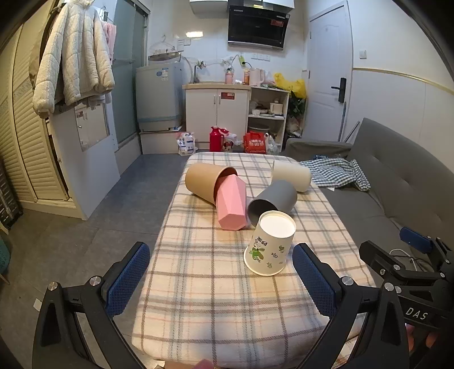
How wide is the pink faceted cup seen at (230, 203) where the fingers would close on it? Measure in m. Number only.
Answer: 0.056
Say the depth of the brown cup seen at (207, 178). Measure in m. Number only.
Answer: 0.340
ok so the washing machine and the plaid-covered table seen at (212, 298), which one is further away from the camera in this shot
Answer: washing machine
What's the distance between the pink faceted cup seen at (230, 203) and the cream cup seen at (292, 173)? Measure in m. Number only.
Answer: 0.198
